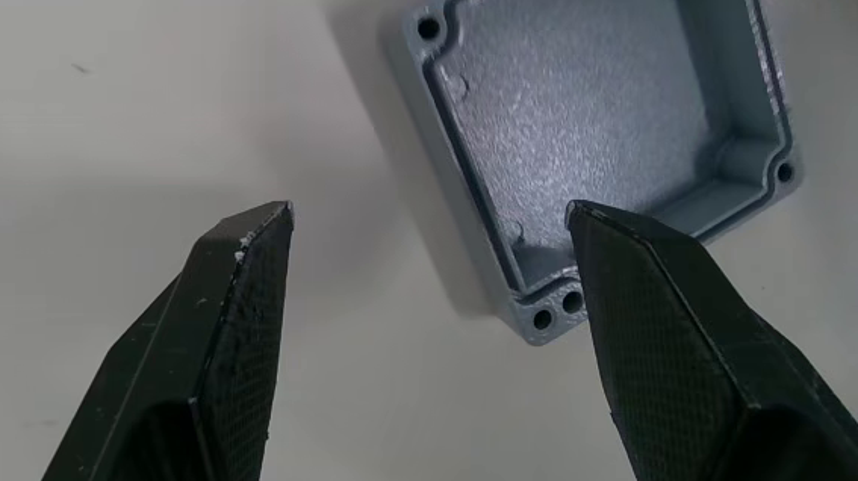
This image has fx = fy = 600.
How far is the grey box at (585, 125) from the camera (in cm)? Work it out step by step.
Real size ~ 8.1 cm
Endpoints: (444, 187), (769, 45)
Size in pixels = sqrt((769 - 444)**2 + (187 - 45)**2) = 355 px
Distance from the camera = focal length * real size / size in pixels = 600 * 8.1 / 355 = 13.7 cm
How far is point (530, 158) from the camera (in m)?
0.129
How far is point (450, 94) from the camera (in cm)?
12.1
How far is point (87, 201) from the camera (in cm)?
11.0
